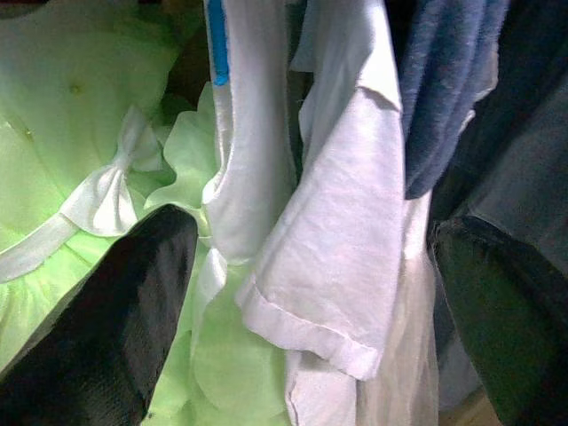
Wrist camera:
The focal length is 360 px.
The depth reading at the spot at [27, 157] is 28 cm.
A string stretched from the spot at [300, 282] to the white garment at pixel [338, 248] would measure 3 cm.
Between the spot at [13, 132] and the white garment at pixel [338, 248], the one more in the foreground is the white garment at pixel [338, 248].
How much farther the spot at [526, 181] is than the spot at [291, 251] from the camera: 17 cm.
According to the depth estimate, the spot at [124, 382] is 6 cm from the camera.
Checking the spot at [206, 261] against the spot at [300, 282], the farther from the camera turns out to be the spot at [206, 261].
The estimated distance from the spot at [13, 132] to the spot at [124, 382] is 29 cm.
